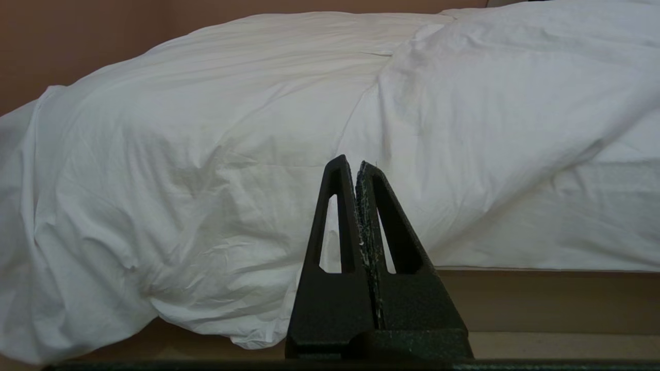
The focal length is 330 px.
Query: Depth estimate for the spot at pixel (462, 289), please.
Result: 66.0 cm
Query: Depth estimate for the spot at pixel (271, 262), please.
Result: 53.2 cm
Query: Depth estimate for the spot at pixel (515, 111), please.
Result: 49.8 cm
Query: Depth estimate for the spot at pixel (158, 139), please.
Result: 53.2 cm
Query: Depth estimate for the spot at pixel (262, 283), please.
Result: 53.7 cm
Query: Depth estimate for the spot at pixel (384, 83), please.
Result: 59.7 cm
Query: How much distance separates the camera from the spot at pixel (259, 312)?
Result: 55.0 cm
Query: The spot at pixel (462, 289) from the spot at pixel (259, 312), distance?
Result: 39.6 cm
